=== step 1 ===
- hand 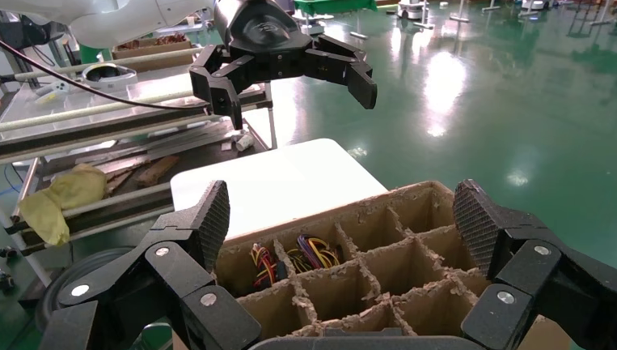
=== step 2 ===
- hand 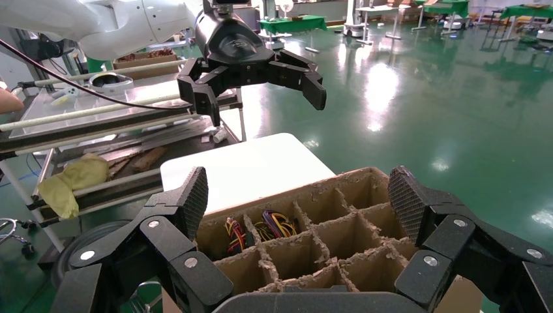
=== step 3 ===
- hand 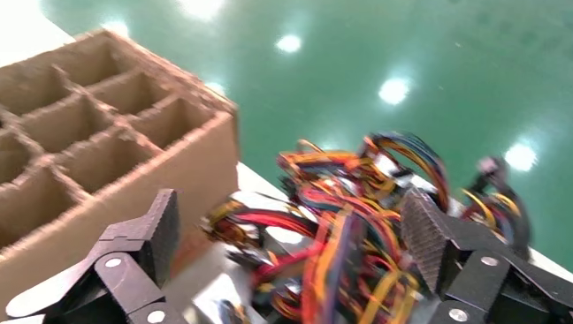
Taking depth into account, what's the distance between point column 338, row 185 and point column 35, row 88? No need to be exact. About 44 centimetres.
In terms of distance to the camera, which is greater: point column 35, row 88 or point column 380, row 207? Point column 35, row 88 sits farther back.
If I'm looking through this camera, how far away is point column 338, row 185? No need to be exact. Approximately 41 centimetres.
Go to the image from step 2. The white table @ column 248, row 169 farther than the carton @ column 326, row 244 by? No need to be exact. That's about 60 centimetres.
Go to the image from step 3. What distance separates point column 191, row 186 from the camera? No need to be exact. I'd estimate 45 centimetres.
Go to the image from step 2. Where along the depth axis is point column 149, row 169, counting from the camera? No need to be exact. Estimated at 164 centimetres.
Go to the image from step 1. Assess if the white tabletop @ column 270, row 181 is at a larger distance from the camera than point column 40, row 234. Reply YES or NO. NO
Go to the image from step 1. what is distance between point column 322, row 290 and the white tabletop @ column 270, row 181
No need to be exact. About 69 centimetres.
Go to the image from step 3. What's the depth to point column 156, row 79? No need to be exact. It's about 53 centimetres away.
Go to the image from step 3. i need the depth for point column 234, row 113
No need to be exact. The depth is 47 centimetres.
